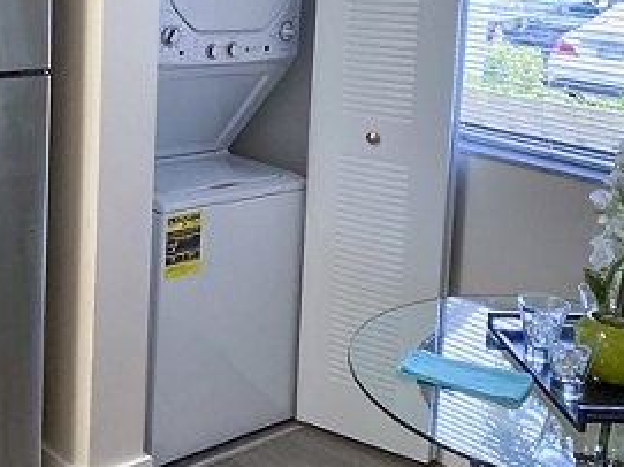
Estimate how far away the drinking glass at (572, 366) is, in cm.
198.2
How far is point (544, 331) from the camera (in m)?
2.14
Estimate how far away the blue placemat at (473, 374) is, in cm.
203.9
